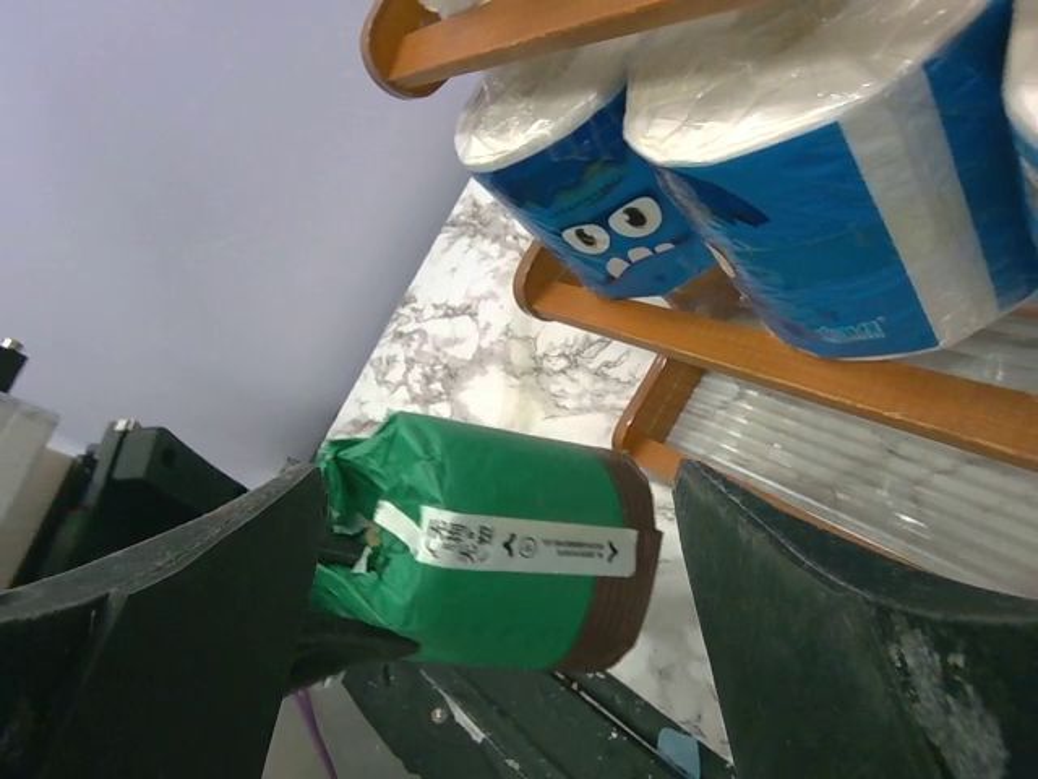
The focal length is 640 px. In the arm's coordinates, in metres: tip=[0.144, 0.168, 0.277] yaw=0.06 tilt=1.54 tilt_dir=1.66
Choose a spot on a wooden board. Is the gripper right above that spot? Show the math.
Wooden board: pixel (990, 421)
Spot straight below the gripper: (867, 680)
Gap right in the picture ≈ 0.094 m
Gap up in the picture ≈ 0.028 m
Picture right, in the arm's axes = (cos(yaw), sin(yaw)) = (cos(0.06), sin(0.06)) = (0.998, 0.060)
Picture up, in the arm's axes = (-sin(yaw), cos(yaw)) = (-0.060, 0.998)
Move = gap right × picture right + gap up × picture up = 0.094 × (0.998, 0.060) + 0.028 × (-0.060, 0.998) = (0.092, 0.034) m
Goal = tip + move = (0.144, 0.168) + (0.092, 0.034) = (0.236, 0.202) m
Distance to move = √(0.092² + 0.034²) = 0.098 m
Lined up (within 0.02 m)? 0.098 ≥ 0.02, so no
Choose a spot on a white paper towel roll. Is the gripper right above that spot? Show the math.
White paper towel roll: pixel (831, 142)
Spot straight below the gripper: (867, 680)
Gap right in the picture ≈ 0.092 m (measured parallel to the ground, though from here the point appears left of the landing spot)
Gap up in the picture ≈ 0.061 m
Picture right, in the arm's axes = (cos(yaw), sin(yaw)) = (cos(0.06), sin(0.06)) = (0.998, 0.060)
Picture up, in the arm's axes = (-sin(yaw), cos(yaw)) = (-0.060, 0.998)
Move = gap right × picture right + gap up × picture up = 0.092 × (0.998, 0.060) + 0.061 × (-0.060, 0.998) = (0.088, 0.066) m
Goal = tip + move = (0.144, 0.168) + (0.088, 0.066) = (0.232, 0.234) m
Distance to move = √(0.088² + 0.066²) = 0.110 m
Lined up (within 0.02 m)? 0.110 ≥ 0.02, so no
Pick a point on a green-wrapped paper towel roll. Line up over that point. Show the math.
Green-wrapped paper towel roll: pixel (513, 544)
Spot straight below the gripper: (867, 680)
Gap right in the picture ≈ -0.063 m
Gap up in the picture ≈ 0.029 m
Picture right, in the arm's axes = (cos(yaw), sin(yaw)) = (cos(0.06), sin(0.06)) = (0.998, 0.060)
Picture up, in the arm's axes = (-sin(yaw), cos(yaw)) = (-0.060, 0.998)
Move = gap right × picture right + gap up × picture up = -0.063 × (0.998, 0.060) + 0.029 × (-0.060, 0.998) = (-0.065, 0.025) m
Goal = tip + move = (0.144, 0.168) + (-0.065, 0.025) = (0.079, 0.193) m
Distance to move = √((-0.065)² + 0.025²) = 0.070 m
Lined up already (within 0.02 m)? 0.070 ≥ 0.02, so no
